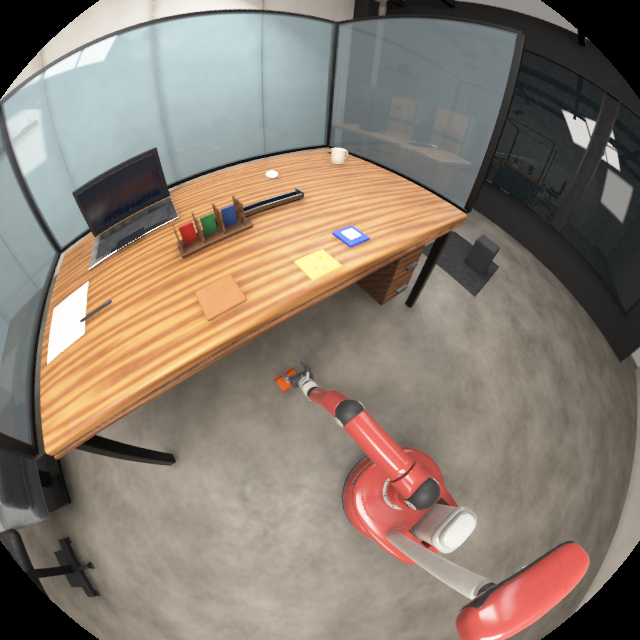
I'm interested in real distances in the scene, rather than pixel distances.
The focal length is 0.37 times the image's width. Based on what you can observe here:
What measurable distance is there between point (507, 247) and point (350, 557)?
3.464 metres

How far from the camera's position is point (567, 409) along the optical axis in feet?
3.496

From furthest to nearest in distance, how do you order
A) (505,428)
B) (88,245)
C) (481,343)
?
(481,343)
(505,428)
(88,245)

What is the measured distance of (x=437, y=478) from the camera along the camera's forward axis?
0.794 metres

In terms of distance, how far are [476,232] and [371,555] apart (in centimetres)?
325.3

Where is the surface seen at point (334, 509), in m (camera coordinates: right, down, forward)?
(0.068, 0.893, 0.850)

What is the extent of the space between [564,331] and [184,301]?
3160 millimetres

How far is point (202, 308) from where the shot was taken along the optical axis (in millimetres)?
519

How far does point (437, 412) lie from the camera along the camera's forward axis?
3.744 feet

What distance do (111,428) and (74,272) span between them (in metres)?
0.957

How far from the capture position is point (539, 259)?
2.229m

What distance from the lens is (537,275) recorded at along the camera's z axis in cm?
201.5

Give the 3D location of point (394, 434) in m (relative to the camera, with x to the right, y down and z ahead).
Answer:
(0.387, 0.595, 1.076)

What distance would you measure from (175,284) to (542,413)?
2275 mm

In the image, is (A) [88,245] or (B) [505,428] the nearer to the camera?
(A) [88,245]

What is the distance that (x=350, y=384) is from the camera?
123.1 centimetres

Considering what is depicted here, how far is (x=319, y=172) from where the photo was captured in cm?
106.0

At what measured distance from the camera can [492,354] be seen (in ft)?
4.478

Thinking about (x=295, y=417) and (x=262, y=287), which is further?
(x=295, y=417)

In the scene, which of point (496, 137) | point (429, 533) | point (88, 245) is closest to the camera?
point (429, 533)

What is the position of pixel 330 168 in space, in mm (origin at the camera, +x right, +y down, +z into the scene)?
(58, -838, 1109)

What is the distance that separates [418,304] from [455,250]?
0.988 meters

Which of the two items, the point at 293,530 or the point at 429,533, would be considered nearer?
the point at 429,533
